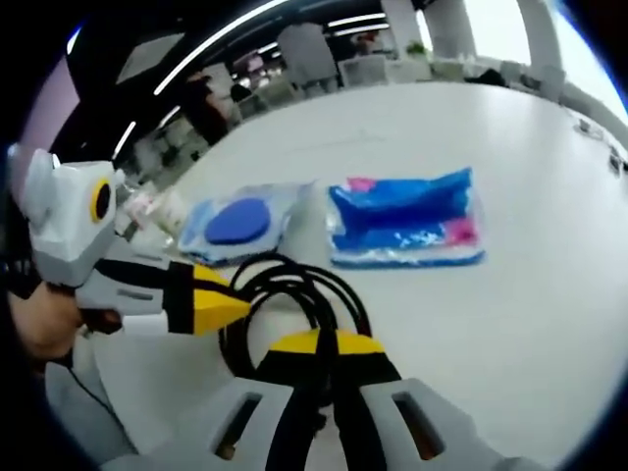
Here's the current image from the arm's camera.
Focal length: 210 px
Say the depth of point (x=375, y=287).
It's about 0.150 meters away.
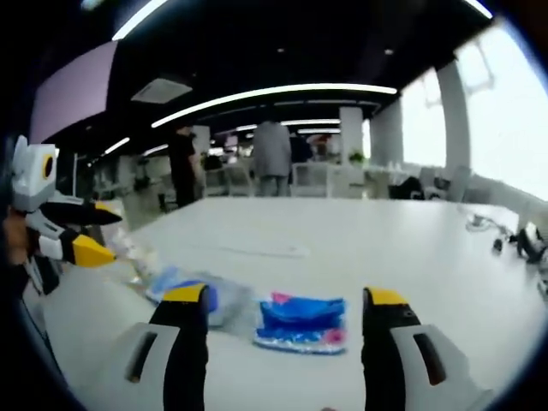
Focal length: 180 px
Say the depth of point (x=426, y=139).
It's about 2.391 meters away.
